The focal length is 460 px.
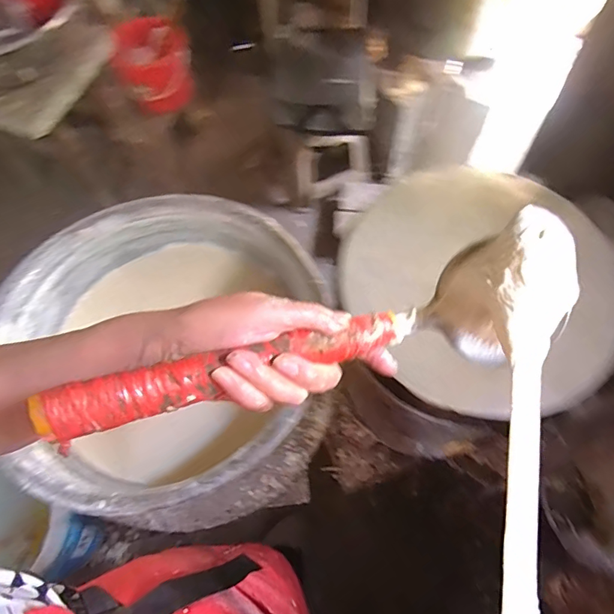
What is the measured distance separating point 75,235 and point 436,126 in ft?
4.243

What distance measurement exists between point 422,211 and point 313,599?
110.1cm

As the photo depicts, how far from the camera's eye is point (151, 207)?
0.901 metres

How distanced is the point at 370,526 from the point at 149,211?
98.8 cm

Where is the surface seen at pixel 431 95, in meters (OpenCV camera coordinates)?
(0.434, -0.720, 1.589)

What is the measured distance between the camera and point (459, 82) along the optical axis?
155.0 cm

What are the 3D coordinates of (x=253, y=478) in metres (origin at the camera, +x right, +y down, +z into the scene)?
(-0.092, 0.310, 0.817)

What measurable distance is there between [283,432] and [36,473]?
35.8 centimetres

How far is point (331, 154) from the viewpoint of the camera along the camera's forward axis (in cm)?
170.1

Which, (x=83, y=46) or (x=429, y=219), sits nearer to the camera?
(x=429, y=219)

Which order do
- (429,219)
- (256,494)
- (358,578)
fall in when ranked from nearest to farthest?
(429,219) → (256,494) → (358,578)

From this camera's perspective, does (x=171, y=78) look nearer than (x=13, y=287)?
No

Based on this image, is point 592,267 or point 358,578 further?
point 358,578

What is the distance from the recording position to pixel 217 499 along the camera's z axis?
80.0 cm

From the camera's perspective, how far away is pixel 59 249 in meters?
0.873

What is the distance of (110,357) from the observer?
308 mm

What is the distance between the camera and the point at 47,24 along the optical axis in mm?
1177

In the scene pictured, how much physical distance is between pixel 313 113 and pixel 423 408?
1037mm

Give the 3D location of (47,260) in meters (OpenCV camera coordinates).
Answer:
(-0.451, -0.077, 0.863)

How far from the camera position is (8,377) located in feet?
1.040

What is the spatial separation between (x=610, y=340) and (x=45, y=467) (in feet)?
2.673

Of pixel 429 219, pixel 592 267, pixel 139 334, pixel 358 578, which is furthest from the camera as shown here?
pixel 358 578

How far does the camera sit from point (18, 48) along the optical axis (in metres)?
1.158
